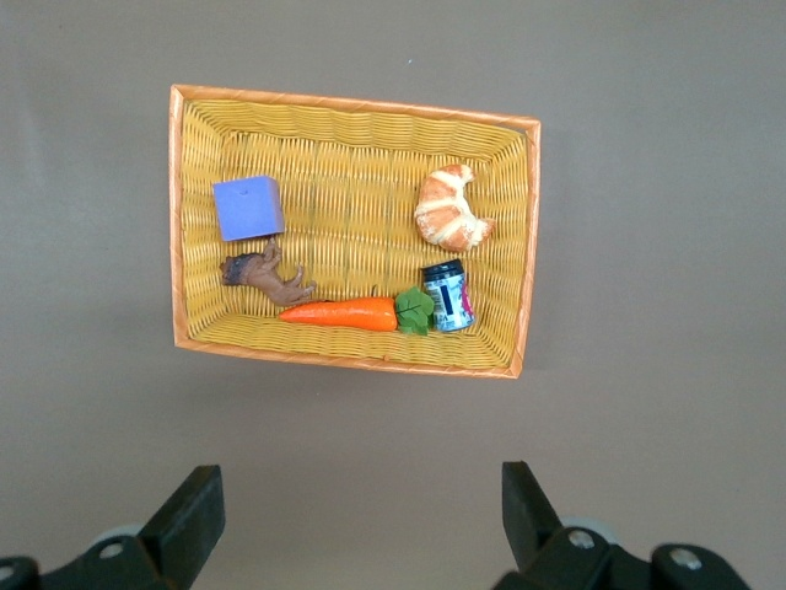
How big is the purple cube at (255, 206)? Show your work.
Real size ≈ 6.4 cm
Edges: (218, 213), (278, 202)
Size in pixels = √((278 − 218)² + (213 − 202)²) = 61 px
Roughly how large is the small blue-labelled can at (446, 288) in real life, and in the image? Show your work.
Real size ≈ 7.8 cm
Edges: (440, 263), (457, 330)
Size in pixels = √((457 − 440)² + (330 − 263)²) = 69 px
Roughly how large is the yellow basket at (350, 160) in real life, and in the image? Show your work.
Real size ≈ 38.6 cm
Edges: (171, 217), (534, 249)
Size in pixels = √((534 − 171)² + (249 − 217)²) = 364 px
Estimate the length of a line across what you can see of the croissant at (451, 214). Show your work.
Real size ≈ 9.4 cm
Edges: (433, 173), (468, 250)
Size in pixels = √((468 − 433)² + (250 − 173)²) = 85 px
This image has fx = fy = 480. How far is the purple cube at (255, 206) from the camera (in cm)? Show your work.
Depth = focal length × real size / size in pixels = 480 × 6.4 / 61 = 50.4 cm
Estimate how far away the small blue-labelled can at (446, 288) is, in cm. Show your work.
Depth = focal length × real size / size in pixels = 480 × 7.8 / 69 = 54.3 cm
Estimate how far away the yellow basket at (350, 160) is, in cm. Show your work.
Depth = focal length × real size / size in pixels = 480 × 38.6 / 364 = 50.9 cm
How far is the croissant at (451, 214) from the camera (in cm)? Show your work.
Depth = focal length × real size / size in pixels = 480 × 9.4 / 85 = 53.1 cm
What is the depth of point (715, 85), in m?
0.551
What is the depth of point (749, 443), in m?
0.602
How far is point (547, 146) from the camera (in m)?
0.558
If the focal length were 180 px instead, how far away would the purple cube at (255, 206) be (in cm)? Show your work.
Depth = focal length × real size / size in pixels = 180 × 6.4 / 61 = 18.9 cm
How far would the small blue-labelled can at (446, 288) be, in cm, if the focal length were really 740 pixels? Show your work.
Depth = focal length × real size / size in pixels = 740 × 7.8 / 69 = 83.7 cm
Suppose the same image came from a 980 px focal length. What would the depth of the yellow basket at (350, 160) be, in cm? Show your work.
Depth = focal length × real size / size in pixels = 980 × 38.6 / 364 = 103.9 cm
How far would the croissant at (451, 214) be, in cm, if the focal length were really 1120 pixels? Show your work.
Depth = focal length × real size / size in pixels = 1120 × 9.4 / 85 = 123.9 cm
